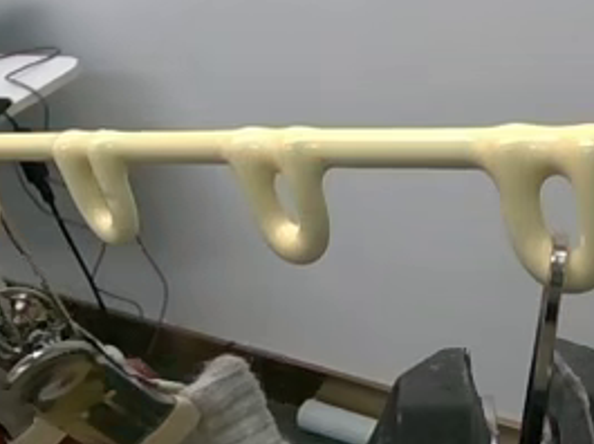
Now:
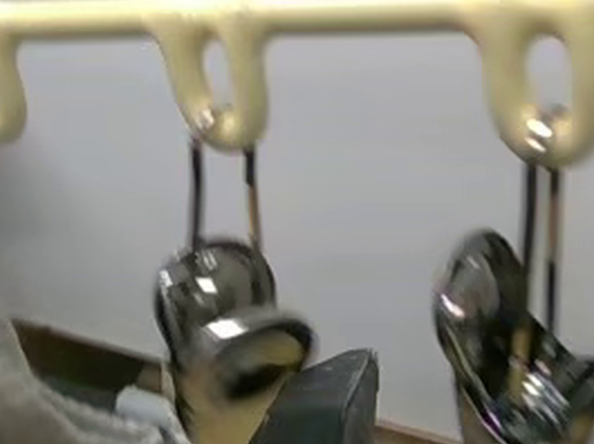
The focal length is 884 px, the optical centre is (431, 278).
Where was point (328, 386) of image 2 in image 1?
on the gripper
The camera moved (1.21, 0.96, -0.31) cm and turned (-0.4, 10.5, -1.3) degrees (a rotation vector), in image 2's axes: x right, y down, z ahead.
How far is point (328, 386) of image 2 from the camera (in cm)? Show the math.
Same point in image 1: it moves with the camera, so can't triangulate
Depth by eye ≈ 9.0 cm
